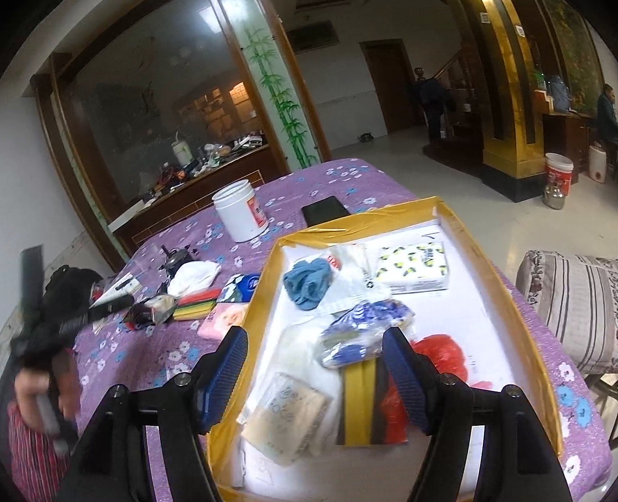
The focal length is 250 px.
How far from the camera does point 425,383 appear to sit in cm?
6.8

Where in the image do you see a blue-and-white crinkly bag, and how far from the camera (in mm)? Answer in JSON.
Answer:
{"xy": [366, 330], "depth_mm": 170}

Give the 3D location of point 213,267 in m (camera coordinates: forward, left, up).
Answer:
(0.397, 0.162, -0.027)

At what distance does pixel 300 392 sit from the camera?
161 mm

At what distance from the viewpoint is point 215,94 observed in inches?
46.20

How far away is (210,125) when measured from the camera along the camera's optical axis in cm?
127.5

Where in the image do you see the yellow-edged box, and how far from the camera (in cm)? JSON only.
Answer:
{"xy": [513, 312], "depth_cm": 12.7}

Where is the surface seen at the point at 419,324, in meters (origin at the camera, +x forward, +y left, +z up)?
(0.201, -0.101, -0.066)

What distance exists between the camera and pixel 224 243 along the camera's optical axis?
0.532m

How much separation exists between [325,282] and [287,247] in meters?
0.120

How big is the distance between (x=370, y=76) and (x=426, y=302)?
5090 mm

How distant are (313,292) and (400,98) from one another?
5.274 metres

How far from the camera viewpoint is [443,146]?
2537mm

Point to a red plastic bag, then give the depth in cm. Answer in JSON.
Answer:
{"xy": [441, 350], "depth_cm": 13.3}

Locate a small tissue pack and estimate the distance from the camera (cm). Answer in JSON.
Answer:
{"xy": [286, 418], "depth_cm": 14.8}

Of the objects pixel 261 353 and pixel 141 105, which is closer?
pixel 261 353

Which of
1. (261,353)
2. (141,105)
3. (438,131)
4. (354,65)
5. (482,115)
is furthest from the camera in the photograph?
(354,65)

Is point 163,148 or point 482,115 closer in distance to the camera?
point 163,148

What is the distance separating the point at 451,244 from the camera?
0.264 meters

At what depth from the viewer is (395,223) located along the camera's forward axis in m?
0.318

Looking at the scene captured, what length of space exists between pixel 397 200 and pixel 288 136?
3.854 feet

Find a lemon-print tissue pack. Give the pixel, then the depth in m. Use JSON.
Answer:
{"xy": [414, 266], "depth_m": 0.226}

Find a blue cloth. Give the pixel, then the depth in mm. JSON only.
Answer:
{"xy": [306, 283], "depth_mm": 245}
